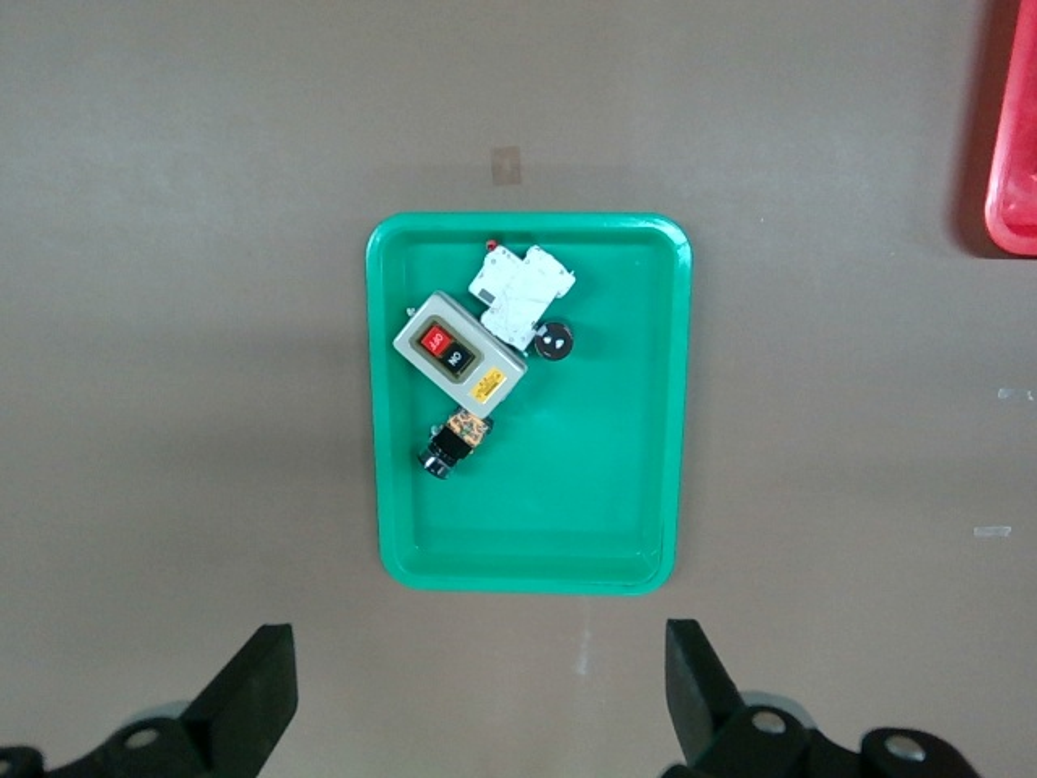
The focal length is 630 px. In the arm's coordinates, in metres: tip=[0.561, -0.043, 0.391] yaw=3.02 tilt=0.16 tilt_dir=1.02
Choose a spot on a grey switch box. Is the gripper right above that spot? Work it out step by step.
Grey switch box: at (459, 354)
Where the gripper would land: (541, 362)
Error right in the image ≈ -0.063 m
Error up in the image ≈ 0.016 m
Image right, in the arm's axes = (cos(yaw), sin(yaw)) = (cos(3.02), sin(3.02)) = (-0.993, 0.121)
Image up, in the arm's axes = (-sin(yaw), cos(yaw)) = (-0.121, -0.993)
Move = error right × image right + error up × image up = -0.063 × (-0.993, 0.121) + 0.016 × (-0.121, -0.993) = (0.061, -0.024) m
Target = tip + move = (0.561, -0.043) + (0.061, -0.024) = (0.622, -0.067) m
Distance to move = √(0.061² + (-0.024)²) = 0.066 m
Lined up (within 0.02 m)? 0.066 ≥ 0.02, so no
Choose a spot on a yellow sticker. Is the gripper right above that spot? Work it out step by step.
Yellow sticker: at (485, 383)
Where the gripper would land: (541, 362)
Error right in the image ≈ -0.043 m
Error up in the image ≈ -0.007 m
Image right, in the arm's axes = (cos(yaw), sin(yaw)) = (cos(3.02), sin(3.02)) = (-0.993, 0.121)
Image up, in the arm's axes = (-sin(yaw), cos(yaw)) = (-0.121, -0.993)
Move = error right × image right + error up × image up = -0.043 × (-0.993, 0.121) + (-0.007) × (-0.121, -0.993) = (0.044, 0.002) m
Target = tip + move = (0.561, -0.043) + (0.044, 0.002) = (0.605, -0.041) m
Distance to move = √(0.044² + 0.002²) = 0.044 m
Lined up (within 0.02 m)? 0.044 ≥ 0.02, so no
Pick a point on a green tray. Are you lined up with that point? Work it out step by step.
Green tray: at (535, 534)
Where the gripper would land: (541, 362)
Error right in the image ≈ -0.009 m
Error up in the image ≈ -0.161 m
Image right, in the arm's axes = (cos(yaw), sin(yaw)) = (cos(3.02), sin(3.02)) = (-0.993, 0.121)
Image up, in the arm's axes = (-sin(yaw), cos(yaw)) = (-0.121, -0.993)
Move = error right × image right + error up × image up = -0.009 × (-0.993, 0.121) + (-0.161) × (-0.121, -0.993) = (0.028, 0.159) m
Target = tip + move = (0.561, -0.043) + (0.028, 0.159) = (0.589, 0.116) m
Distance to move = √(0.028² + 0.159²) = 0.161 m
Lined up (within 0.02 m)? 0.161 ≥ 0.02, so no
